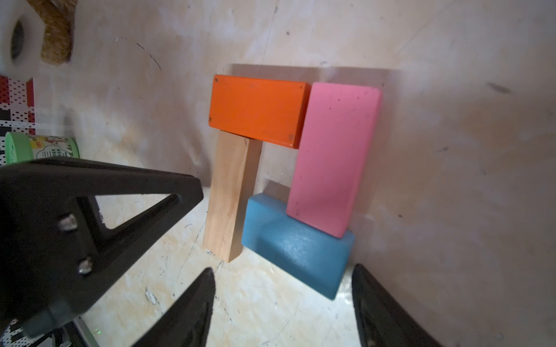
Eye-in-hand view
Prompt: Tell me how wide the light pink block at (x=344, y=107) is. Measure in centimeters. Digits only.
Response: 2.9

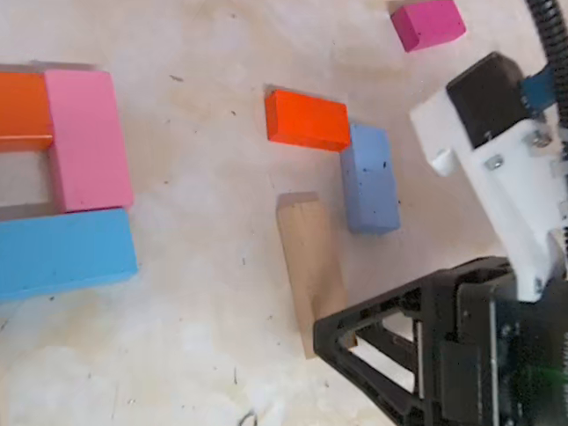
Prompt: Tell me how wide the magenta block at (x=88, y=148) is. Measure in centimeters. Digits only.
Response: 2.9

